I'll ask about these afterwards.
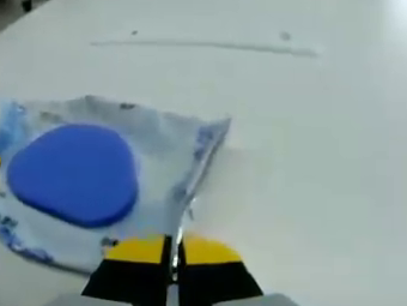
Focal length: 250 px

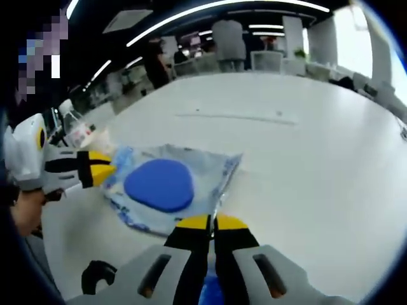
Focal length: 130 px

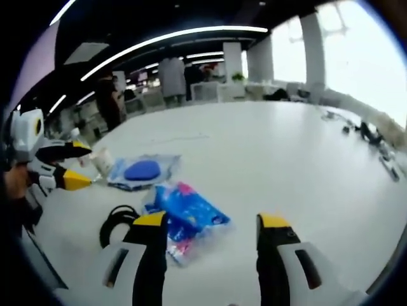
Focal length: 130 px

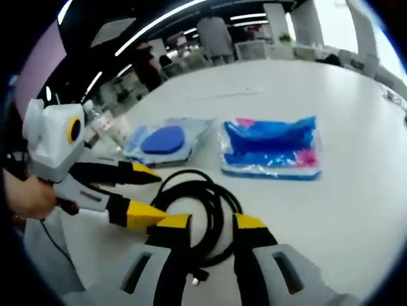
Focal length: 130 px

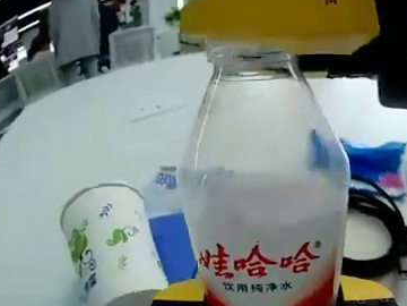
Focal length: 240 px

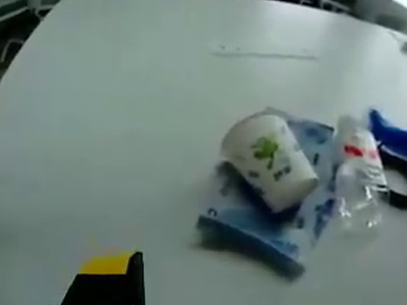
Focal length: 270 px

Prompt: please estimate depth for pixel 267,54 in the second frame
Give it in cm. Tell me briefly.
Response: Maybe 131.1 cm.

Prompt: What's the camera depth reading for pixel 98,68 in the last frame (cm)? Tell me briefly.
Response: About 43.6 cm.

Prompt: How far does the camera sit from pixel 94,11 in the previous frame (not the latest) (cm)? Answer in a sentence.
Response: It's 160.9 cm away.

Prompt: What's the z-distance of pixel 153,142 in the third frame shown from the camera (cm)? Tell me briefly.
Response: 49.1 cm.

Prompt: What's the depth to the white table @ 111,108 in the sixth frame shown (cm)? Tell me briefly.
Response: Roughly 36.4 cm.

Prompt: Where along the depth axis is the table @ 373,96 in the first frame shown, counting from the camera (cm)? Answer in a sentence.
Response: The table @ 373,96 in the first frame shown sits about 19.6 cm away.

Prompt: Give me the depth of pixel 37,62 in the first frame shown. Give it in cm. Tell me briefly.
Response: Roughly 29.5 cm from the viewpoint.

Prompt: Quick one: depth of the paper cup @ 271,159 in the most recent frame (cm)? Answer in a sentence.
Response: The depth is 22.6 cm.

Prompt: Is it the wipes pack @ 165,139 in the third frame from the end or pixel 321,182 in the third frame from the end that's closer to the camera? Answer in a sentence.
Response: Pixel 321,182 in the third frame from the end is the nearer one.

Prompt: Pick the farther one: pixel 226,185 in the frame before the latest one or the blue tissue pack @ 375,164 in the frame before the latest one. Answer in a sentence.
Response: That's the blue tissue pack @ 375,164 in the frame before the latest one.

